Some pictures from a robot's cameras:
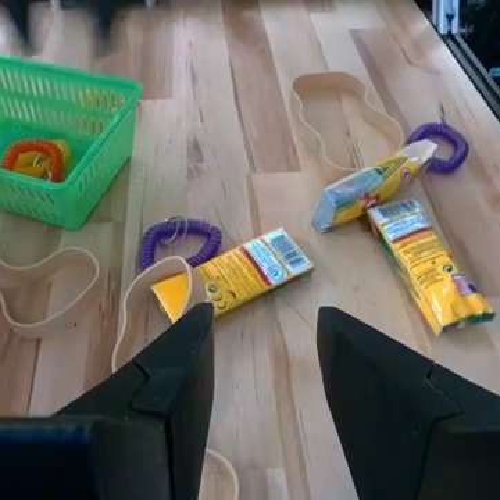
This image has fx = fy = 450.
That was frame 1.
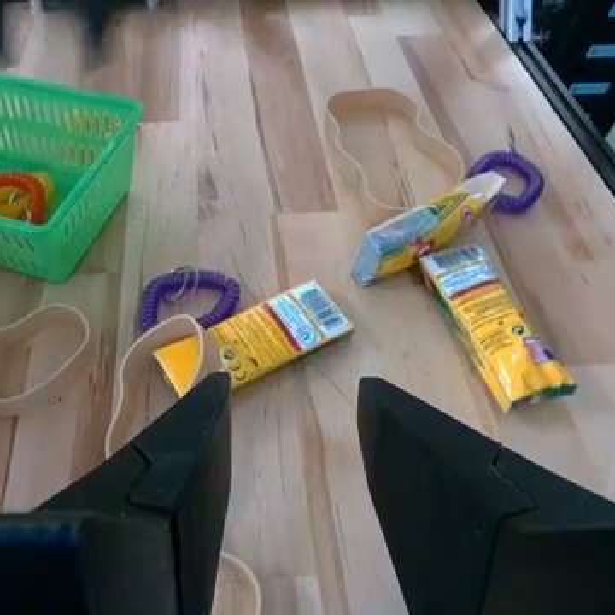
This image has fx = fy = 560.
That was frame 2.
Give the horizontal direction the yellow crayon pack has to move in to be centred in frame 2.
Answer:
left
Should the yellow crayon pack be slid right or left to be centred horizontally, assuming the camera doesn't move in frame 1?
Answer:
left
